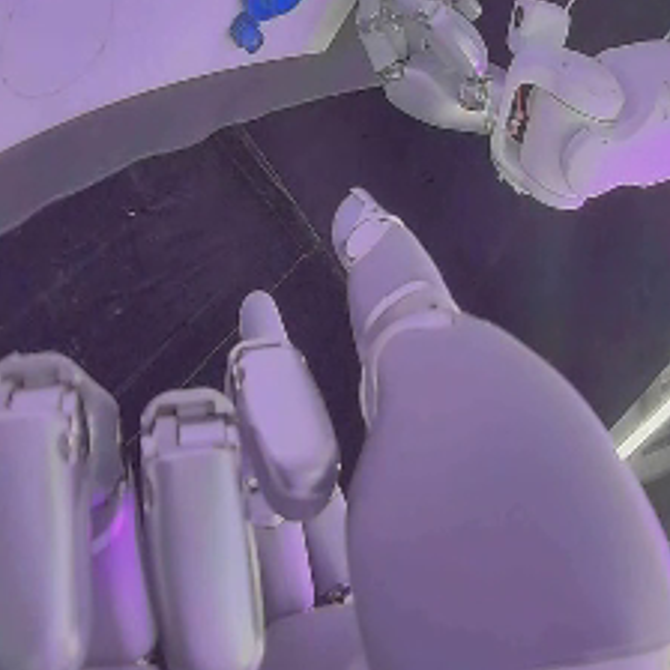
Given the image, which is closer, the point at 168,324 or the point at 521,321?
the point at 168,324

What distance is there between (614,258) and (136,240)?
3.964ft

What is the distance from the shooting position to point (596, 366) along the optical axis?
107.7 cm

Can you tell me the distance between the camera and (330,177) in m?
1.042

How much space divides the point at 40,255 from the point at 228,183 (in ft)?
1.480

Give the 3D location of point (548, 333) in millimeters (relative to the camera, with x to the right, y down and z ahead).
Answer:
(623, -8, 1073)

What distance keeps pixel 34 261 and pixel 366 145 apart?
0.779 m

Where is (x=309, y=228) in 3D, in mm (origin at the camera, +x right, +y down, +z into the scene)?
(-71, -234, 1100)

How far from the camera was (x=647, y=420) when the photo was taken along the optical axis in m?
1.870

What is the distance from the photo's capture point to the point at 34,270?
2.074ft

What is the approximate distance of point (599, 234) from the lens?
950mm

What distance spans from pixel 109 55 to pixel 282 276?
2.678ft

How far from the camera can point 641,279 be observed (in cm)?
96.3

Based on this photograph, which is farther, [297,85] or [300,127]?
[300,127]

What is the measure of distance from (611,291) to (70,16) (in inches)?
49.43

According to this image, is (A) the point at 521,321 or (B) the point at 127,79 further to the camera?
(A) the point at 521,321

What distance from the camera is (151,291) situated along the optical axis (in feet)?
2.556

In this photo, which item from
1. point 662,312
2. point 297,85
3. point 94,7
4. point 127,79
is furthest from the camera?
point 662,312

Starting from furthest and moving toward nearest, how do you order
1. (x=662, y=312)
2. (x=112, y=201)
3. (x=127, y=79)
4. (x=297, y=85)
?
(x=662, y=312) > (x=112, y=201) > (x=297, y=85) > (x=127, y=79)

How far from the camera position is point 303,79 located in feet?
1.464

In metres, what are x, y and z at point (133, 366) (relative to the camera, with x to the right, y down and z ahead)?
(-0.397, 0.045, 0.743)

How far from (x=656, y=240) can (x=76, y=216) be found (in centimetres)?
143.8

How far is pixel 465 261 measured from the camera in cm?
105.7
